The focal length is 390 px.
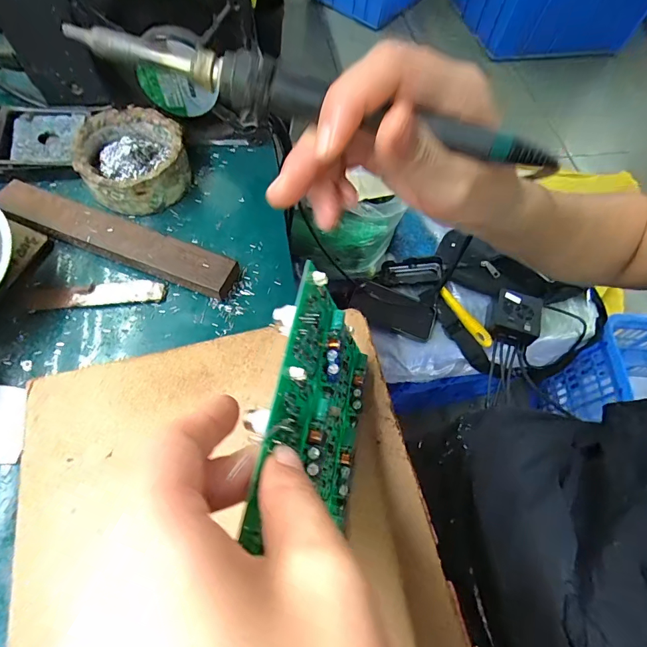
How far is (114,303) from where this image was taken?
28.6 cm

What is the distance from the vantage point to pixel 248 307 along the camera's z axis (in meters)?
0.291

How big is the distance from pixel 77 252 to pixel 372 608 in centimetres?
32.2

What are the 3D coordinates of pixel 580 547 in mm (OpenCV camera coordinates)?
(202, 176, 310)

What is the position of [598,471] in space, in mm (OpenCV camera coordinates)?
(231, 125, 331)

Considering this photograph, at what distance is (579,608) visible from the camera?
29.3 centimetres

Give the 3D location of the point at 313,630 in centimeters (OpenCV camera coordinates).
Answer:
(-0.2, 5.8, 7.5)

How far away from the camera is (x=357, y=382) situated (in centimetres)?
23.1

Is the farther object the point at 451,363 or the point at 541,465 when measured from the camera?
the point at 451,363

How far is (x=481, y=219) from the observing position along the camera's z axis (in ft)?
0.650

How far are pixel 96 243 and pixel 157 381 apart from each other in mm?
124

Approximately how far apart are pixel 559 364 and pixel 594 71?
2.063 metres

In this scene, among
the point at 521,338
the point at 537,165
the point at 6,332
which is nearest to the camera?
the point at 537,165

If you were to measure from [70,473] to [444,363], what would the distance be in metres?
0.572

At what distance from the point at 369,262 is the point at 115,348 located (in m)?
0.448

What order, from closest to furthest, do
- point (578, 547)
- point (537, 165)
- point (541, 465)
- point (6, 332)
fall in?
1. point (537, 165)
2. point (6, 332)
3. point (578, 547)
4. point (541, 465)

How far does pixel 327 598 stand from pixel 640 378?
137.2cm

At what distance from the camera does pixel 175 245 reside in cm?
29.2

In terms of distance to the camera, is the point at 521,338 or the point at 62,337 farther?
the point at 521,338

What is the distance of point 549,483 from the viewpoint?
337 millimetres

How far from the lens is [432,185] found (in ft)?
0.547

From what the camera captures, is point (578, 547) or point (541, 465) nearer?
point (578, 547)

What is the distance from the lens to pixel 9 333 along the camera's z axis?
273 millimetres
